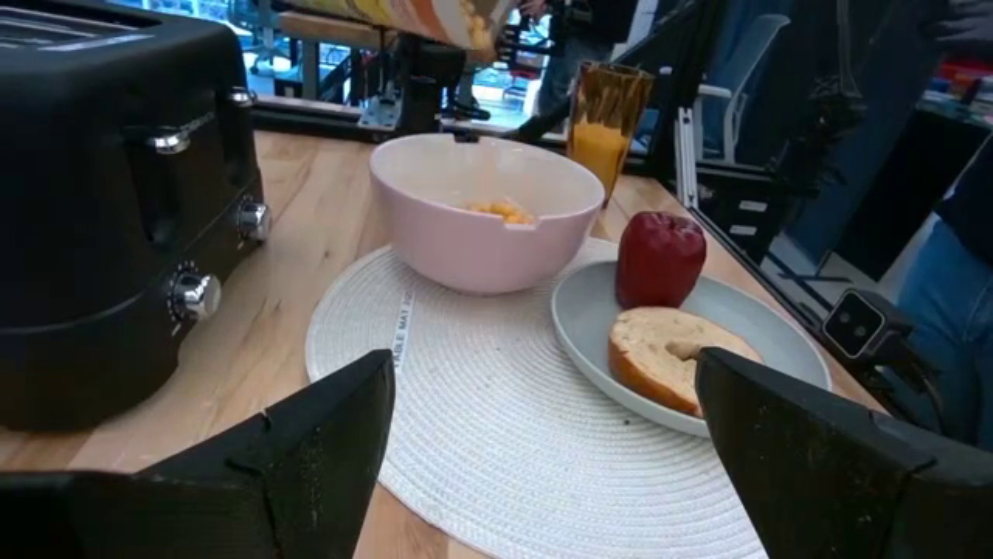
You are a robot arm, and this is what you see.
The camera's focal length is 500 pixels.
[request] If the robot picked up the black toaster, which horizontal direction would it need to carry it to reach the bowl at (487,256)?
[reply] right
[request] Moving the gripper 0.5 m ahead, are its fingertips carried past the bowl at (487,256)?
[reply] Yes.
